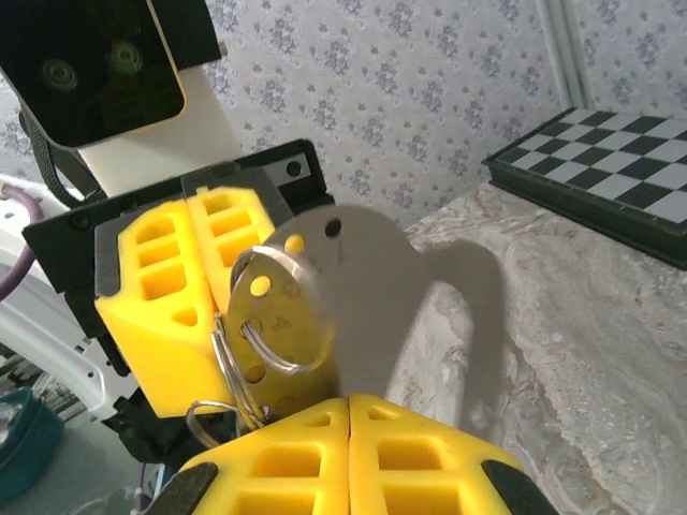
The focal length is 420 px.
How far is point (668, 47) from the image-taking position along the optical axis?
0.56 m

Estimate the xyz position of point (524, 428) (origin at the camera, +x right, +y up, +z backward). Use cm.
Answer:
(15.4, -14.6, -35.7)

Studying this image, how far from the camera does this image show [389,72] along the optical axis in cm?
67.7

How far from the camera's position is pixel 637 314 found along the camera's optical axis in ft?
1.27

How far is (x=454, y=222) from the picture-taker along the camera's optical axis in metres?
0.67

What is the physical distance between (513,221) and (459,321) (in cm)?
19.4

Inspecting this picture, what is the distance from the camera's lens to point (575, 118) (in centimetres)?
66.2

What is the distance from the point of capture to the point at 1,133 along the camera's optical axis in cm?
59.7

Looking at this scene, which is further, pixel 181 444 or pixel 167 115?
pixel 181 444

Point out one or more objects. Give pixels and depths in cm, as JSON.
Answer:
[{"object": "plate", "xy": [354, 291], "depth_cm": 8.7}]

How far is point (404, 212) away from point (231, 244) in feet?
2.27

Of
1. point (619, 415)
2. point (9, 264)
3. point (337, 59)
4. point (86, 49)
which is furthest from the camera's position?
point (337, 59)

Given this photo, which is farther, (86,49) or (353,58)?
(353,58)

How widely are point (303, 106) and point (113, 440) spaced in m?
0.60

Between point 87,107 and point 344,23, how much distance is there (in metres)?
0.60

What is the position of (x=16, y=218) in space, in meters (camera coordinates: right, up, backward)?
(-0.217, 0.026, -0.274)

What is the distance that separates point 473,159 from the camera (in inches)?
30.35

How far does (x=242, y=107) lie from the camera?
2.121ft
